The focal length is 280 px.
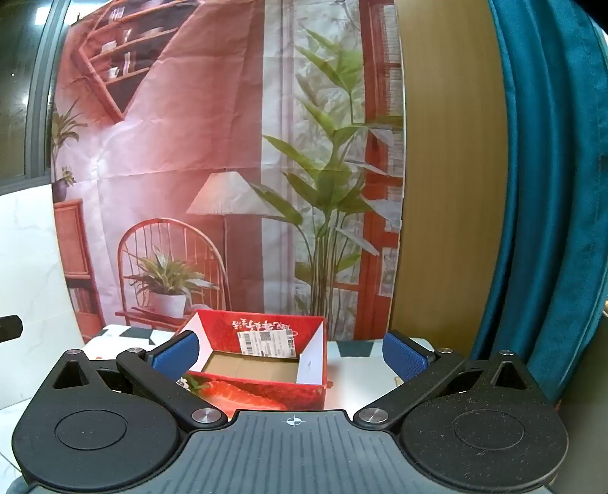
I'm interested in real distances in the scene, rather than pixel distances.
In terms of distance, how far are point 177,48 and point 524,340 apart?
113.3 cm

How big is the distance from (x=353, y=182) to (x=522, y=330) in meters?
0.552

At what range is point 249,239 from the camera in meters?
0.811

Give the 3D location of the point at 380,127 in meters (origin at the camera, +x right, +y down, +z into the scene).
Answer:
(0.238, -0.373, 0.676)

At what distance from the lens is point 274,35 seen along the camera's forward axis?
608mm

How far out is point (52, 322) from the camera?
0.990 metres

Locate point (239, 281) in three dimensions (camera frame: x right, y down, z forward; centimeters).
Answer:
(-16.0, 4.7, 85.7)

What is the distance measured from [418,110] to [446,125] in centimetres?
8.9

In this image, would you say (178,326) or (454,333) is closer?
(454,333)

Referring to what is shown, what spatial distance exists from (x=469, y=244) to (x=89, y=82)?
1.325 m

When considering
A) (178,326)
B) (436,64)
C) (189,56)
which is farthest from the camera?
(178,326)

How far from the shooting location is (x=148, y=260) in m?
0.856

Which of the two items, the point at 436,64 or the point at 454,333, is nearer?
the point at 436,64

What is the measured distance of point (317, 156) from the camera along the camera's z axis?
2.360ft

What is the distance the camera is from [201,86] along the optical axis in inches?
26.33

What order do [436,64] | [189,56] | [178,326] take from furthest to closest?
[178,326]
[189,56]
[436,64]

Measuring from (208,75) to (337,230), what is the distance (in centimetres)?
58.7

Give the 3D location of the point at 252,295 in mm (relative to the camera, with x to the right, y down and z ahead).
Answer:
(-122, 91, 871)

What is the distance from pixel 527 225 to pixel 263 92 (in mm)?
711

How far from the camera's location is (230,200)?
77.5 centimetres

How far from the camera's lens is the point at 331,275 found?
2.699 feet

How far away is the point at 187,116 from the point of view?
70.2cm

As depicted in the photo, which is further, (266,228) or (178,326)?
(178,326)
